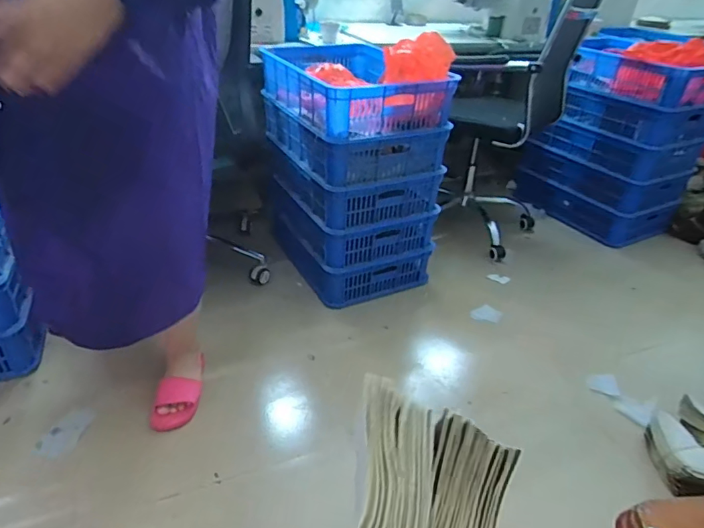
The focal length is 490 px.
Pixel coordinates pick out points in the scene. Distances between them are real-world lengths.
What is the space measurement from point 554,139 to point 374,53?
2.988 feet

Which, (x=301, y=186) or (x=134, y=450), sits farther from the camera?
(x=301, y=186)

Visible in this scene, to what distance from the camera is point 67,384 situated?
1226mm

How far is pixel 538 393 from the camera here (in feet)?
4.787

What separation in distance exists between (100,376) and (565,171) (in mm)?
1962

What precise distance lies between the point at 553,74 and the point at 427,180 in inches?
31.07

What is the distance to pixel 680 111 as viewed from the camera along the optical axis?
1.826m

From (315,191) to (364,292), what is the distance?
1.218 feet

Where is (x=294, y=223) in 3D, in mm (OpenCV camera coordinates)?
(-193, -135, 1638)

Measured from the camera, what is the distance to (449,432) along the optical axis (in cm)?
43.2

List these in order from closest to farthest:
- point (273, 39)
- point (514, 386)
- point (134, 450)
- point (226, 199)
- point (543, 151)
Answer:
point (134, 450) < point (514, 386) < point (273, 39) < point (226, 199) < point (543, 151)

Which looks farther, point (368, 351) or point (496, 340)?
point (496, 340)

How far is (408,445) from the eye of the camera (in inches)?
16.58

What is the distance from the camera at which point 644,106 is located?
184.2 centimetres

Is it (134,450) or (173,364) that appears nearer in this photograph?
(134,450)

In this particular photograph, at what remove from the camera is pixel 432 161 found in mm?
1475

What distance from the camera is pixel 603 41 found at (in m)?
2.333

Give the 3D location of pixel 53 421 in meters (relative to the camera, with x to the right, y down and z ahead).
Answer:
(-0.697, 0.366, 1.140)

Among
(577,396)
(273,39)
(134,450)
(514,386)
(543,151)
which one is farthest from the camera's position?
(543,151)

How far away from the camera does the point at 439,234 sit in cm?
199.5

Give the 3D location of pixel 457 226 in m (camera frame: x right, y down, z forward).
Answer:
(0.428, -0.150, 1.999)

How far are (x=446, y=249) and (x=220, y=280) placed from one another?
87.5 cm

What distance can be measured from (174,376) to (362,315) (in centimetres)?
59.5
